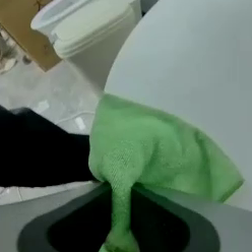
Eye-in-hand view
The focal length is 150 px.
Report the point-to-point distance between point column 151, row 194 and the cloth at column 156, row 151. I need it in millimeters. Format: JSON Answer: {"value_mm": 33}
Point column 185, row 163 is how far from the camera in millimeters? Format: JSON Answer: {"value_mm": 116}
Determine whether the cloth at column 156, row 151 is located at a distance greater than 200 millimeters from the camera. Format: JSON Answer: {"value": false}
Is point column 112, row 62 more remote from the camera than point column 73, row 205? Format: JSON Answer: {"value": true}
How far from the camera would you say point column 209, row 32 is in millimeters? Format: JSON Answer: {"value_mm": 171}
